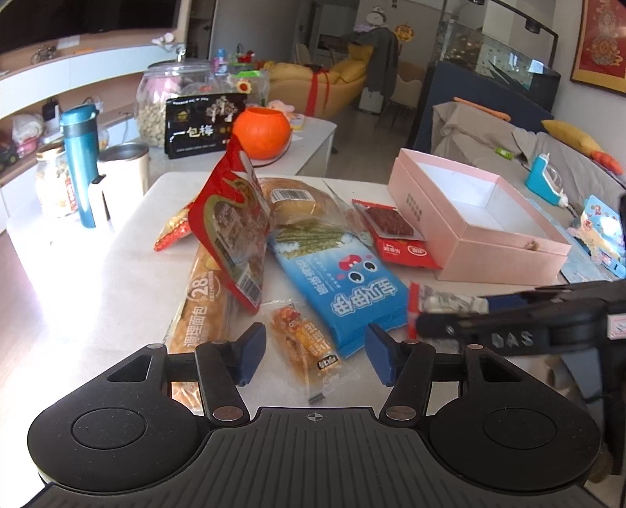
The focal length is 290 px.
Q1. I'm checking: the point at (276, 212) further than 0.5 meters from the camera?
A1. No

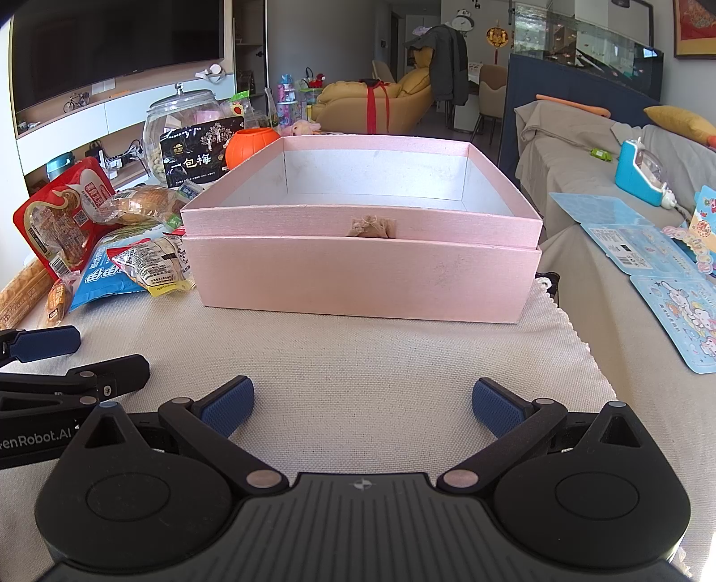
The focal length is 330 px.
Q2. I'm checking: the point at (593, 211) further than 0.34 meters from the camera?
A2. Yes

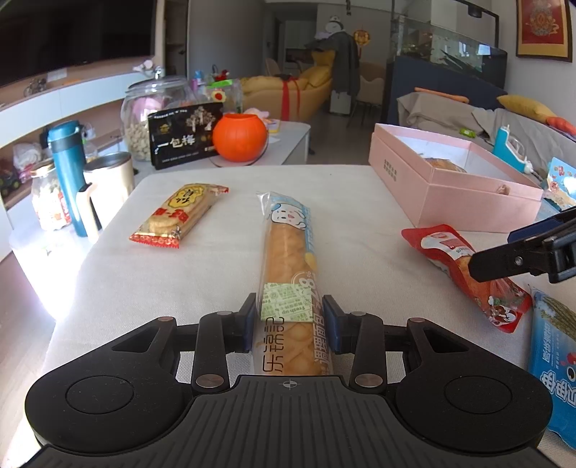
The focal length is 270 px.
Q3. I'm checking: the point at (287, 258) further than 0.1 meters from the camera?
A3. Yes

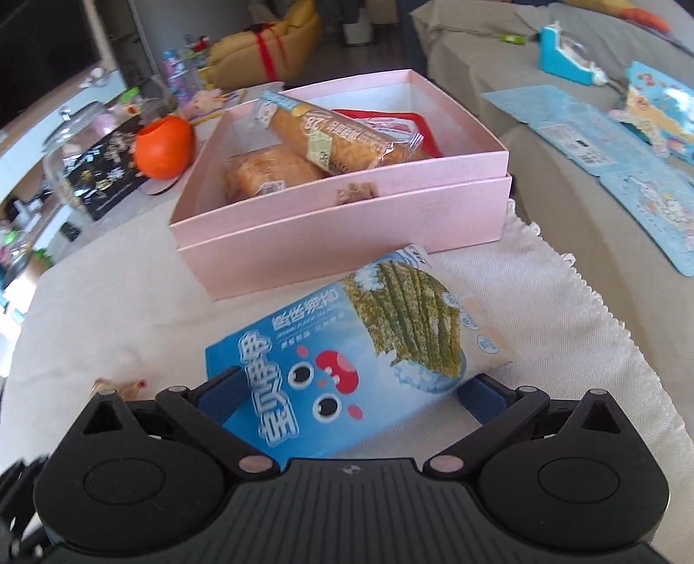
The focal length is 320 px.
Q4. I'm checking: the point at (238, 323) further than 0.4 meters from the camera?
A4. No

